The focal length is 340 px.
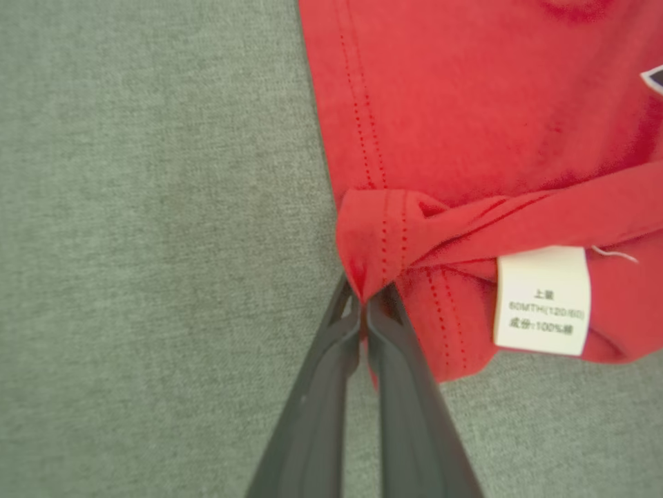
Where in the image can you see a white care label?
(542,301)

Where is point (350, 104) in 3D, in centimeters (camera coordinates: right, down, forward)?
(0.6, -4.7, 10.7)

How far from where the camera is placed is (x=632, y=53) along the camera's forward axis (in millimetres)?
114

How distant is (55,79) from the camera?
107mm

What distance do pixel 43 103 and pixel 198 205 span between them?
0.059 m

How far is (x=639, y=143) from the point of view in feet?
0.359

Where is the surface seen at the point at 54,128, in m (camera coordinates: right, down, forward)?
(-0.085, -0.037, 0.105)

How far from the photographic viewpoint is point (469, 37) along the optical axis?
113 millimetres

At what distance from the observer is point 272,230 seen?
0.104 metres

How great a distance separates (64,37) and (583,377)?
204mm

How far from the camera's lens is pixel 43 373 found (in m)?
0.100

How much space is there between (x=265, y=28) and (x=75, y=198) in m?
0.080

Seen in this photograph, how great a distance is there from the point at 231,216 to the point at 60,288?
2.08 inches

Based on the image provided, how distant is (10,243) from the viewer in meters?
0.102

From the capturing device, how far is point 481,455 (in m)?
0.103
